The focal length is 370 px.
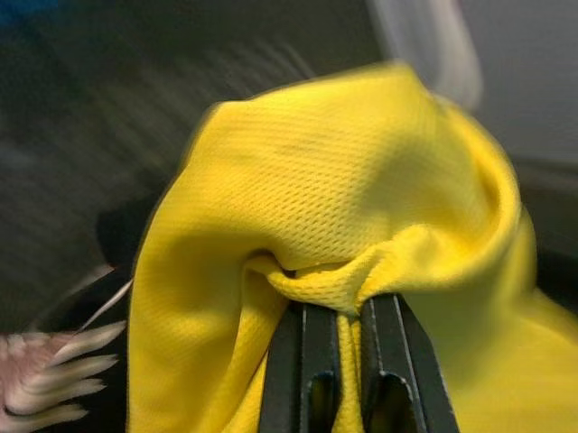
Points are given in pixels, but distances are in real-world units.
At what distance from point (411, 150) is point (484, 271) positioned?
3.7cm

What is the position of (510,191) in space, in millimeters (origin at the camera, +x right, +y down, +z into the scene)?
(64, -7, 106)

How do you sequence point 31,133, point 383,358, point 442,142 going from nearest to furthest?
point 383,358, point 442,142, point 31,133

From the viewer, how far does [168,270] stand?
0.091 meters

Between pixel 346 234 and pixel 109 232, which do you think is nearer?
pixel 346 234

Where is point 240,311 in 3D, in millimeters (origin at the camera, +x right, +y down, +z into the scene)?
(-13, 25, 95)

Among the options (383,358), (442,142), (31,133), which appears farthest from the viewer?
(31,133)

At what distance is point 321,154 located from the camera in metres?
0.078

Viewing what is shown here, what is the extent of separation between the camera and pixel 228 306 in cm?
9.6

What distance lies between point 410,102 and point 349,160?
2.8cm

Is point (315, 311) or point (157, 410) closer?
point (315, 311)

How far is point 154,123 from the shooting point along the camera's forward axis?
295 mm

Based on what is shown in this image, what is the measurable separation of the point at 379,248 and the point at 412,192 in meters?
0.018

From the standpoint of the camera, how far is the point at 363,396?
0.070 m

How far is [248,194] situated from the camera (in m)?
0.078

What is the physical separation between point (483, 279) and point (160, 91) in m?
0.278

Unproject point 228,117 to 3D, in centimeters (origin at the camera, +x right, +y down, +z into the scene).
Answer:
(-1.6, -2.4, 8.8)

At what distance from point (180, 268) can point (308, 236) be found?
36mm

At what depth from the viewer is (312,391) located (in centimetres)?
6.6

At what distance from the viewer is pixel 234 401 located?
0.309 ft

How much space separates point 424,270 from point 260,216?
1.56 inches

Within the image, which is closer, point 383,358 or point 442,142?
point 383,358

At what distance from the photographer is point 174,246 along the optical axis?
8.7 cm
